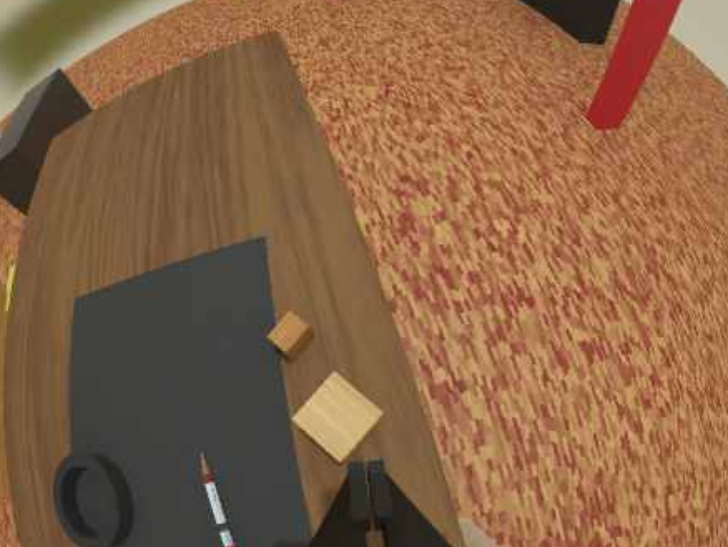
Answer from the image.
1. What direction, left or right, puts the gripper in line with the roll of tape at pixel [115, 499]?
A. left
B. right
A. left
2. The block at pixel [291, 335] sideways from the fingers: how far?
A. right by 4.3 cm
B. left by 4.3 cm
B. left by 4.3 cm
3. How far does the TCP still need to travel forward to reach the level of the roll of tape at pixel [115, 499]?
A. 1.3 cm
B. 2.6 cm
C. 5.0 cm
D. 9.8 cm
D. 9.8 cm
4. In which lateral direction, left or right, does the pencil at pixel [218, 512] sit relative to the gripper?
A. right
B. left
B. left
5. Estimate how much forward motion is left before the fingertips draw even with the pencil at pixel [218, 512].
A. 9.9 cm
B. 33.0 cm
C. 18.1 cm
A. 9.9 cm
